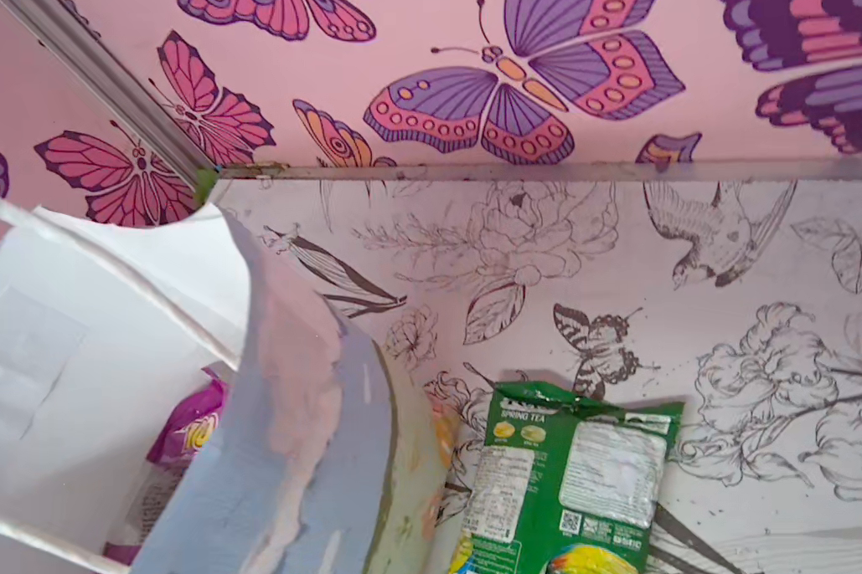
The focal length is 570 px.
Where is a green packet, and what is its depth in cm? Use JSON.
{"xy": [552, 550], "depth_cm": 35.0}
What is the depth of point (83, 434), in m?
0.321
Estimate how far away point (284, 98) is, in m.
0.597
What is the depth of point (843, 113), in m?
0.412
